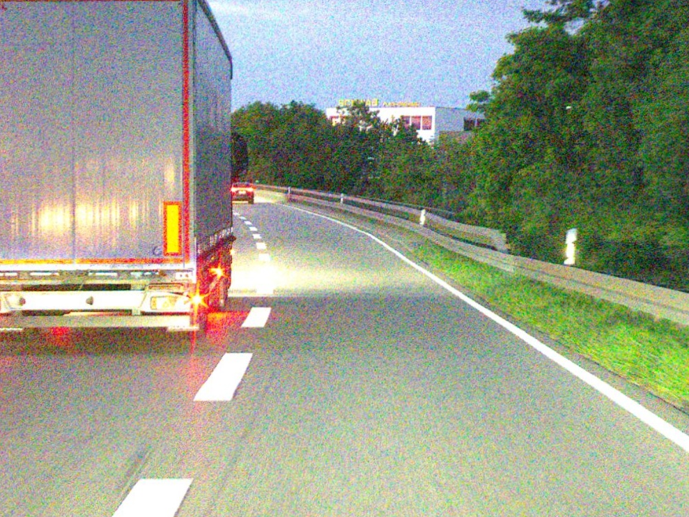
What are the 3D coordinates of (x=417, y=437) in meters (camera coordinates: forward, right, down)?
(16.14, 0.50, 1.20)

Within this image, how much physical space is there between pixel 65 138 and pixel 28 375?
286 centimetres

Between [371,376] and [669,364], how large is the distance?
272cm

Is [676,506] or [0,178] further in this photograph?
[0,178]

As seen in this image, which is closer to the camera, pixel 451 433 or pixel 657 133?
pixel 451 433

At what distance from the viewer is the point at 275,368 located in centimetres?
2298

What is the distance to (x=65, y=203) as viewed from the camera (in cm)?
2374

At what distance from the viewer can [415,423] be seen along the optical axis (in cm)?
1714

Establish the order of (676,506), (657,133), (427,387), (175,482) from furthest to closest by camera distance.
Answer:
(657,133) → (427,387) → (175,482) → (676,506)

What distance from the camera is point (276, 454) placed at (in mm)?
15037

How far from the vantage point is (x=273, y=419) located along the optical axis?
17.6 m

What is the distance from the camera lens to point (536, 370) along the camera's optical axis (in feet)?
74.8

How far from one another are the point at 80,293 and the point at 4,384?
6.59 m

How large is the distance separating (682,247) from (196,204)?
87.7 feet

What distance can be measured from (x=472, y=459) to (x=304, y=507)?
2530 millimetres

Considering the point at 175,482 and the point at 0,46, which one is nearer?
the point at 175,482

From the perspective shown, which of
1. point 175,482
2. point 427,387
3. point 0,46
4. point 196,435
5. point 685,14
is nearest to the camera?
point 175,482

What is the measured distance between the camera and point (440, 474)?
45.5 feet

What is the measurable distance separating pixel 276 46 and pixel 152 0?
4.28 ft

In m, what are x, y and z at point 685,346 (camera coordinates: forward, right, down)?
(22.87, 3.28, 0.84)

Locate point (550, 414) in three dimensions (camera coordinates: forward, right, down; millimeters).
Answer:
(17817, 1533, 1159)

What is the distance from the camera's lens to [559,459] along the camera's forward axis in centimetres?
1466

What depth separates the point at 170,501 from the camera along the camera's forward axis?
12568 millimetres
